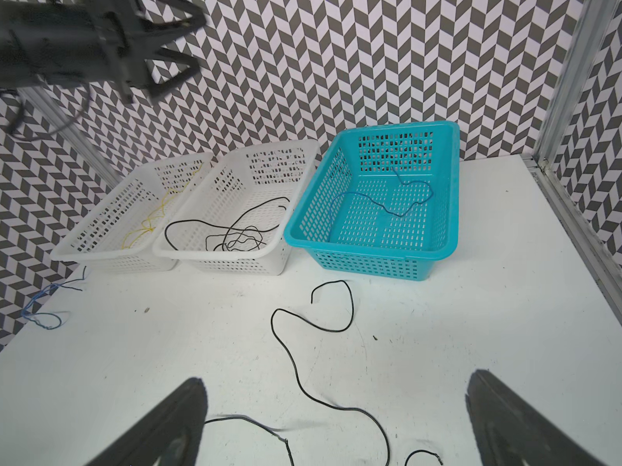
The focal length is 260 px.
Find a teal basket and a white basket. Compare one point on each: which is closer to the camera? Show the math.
Teal basket: at (396, 164), depth ≈ 59.2 cm
White basket: at (163, 181), depth ≈ 78.7 cm
Depths: 59.2 < 78.7
Closer: teal basket
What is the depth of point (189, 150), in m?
0.710
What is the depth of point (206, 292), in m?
0.570
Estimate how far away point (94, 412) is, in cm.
44.7
